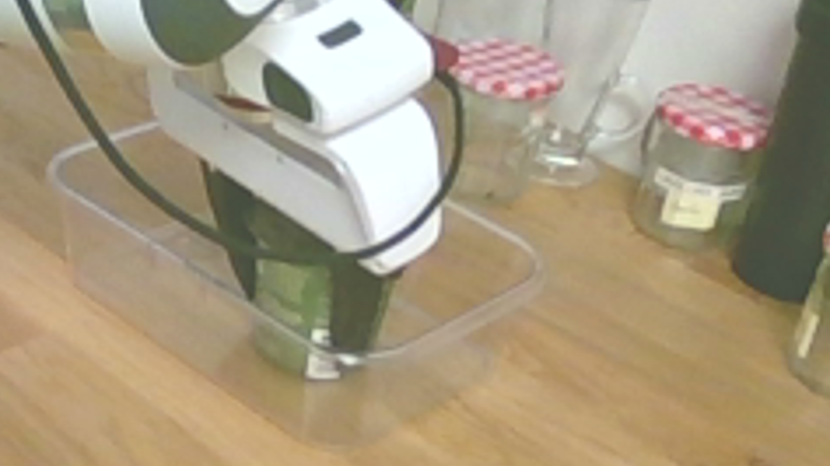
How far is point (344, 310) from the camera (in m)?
0.706
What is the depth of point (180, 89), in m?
0.718
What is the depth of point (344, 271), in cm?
68.5
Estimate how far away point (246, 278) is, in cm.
78.6
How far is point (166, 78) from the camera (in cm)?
72.5
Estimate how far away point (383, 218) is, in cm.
61.6
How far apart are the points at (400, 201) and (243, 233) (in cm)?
16.3
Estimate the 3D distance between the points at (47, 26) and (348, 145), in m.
0.145
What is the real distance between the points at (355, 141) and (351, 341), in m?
0.148
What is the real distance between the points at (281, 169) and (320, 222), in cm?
3.3
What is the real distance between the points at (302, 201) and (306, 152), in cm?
2.9
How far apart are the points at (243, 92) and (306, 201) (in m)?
0.069
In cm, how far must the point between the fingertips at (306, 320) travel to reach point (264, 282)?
4.0
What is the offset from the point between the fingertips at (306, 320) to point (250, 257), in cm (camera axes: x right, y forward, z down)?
-3.2, 0.4, -3.6
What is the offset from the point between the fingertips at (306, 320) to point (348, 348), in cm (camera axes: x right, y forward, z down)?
1.9, -4.7, 1.9
